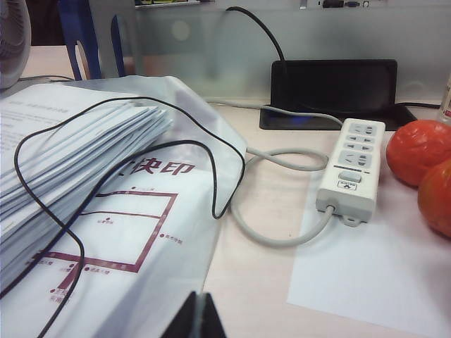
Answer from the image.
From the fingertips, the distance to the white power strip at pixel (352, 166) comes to 306 millimeters.
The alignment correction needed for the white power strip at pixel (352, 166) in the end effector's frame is 143 millimeters to the right and 92 millimeters down.
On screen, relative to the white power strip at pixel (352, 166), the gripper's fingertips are lower.
